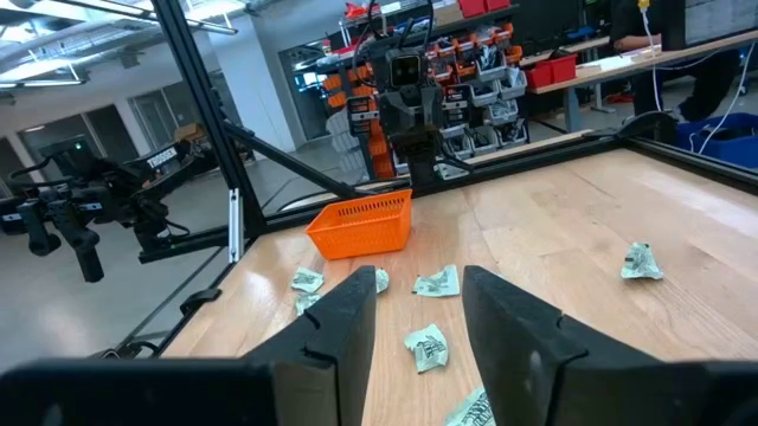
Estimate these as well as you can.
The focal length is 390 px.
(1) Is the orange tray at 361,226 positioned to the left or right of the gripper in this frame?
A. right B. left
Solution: B.
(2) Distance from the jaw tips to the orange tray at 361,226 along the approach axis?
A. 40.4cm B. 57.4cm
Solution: A.
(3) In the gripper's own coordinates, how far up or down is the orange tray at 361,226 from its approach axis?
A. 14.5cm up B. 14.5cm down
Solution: B.
